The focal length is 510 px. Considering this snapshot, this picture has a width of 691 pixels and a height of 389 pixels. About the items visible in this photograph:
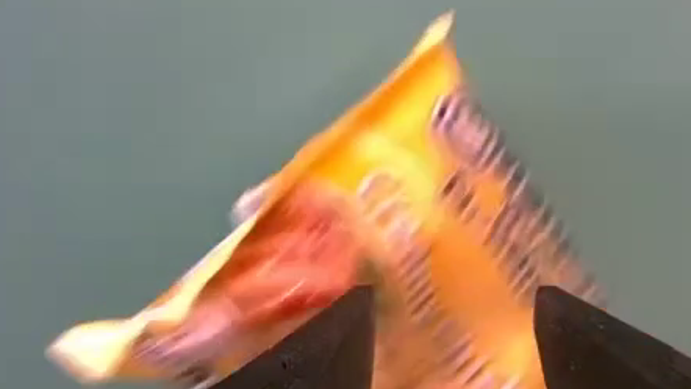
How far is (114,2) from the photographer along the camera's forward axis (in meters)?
0.155

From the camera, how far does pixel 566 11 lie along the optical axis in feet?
0.631

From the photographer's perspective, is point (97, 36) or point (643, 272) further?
point (643, 272)

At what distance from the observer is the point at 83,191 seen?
15.1 cm

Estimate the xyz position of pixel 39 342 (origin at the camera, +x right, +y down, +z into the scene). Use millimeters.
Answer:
(-82, 41, 146)

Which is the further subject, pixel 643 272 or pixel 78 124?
pixel 643 272

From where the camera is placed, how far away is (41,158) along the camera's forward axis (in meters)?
0.149

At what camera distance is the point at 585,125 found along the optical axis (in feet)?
0.631

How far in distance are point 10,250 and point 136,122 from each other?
47 mm

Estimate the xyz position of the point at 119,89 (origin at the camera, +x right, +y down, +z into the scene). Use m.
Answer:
(-0.063, -0.029, 0.154)

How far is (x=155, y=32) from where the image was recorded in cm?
15.7

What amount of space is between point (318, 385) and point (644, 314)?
186 millimetres

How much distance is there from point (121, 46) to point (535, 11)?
0.143 metres

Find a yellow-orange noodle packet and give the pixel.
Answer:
[393, 230]

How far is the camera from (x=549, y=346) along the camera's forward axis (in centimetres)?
9.0

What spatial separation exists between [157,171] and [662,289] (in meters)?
0.199

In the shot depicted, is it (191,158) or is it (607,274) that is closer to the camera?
(191,158)

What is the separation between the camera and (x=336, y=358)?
0.074m
